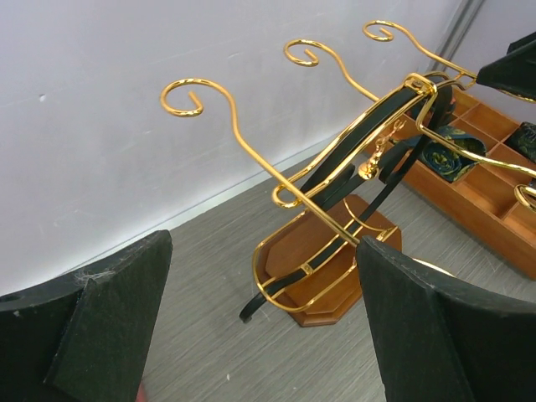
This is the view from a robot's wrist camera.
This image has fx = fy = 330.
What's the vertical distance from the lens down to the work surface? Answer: ~0.417 meters
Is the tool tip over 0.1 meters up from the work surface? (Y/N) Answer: Y
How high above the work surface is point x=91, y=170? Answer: ~0.134 meters
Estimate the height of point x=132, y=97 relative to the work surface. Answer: ~0.204 meters
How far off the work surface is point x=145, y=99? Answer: ~0.197 meters
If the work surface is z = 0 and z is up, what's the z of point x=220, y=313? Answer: ~0.000 meters
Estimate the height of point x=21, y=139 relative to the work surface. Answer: ~0.199 meters
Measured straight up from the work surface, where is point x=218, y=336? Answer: ~0.000 meters
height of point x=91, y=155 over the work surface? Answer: ~0.153 meters
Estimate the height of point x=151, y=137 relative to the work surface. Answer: ~0.147 meters
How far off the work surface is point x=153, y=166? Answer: ~0.102 meters
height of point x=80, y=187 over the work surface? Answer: ~0.117 meters
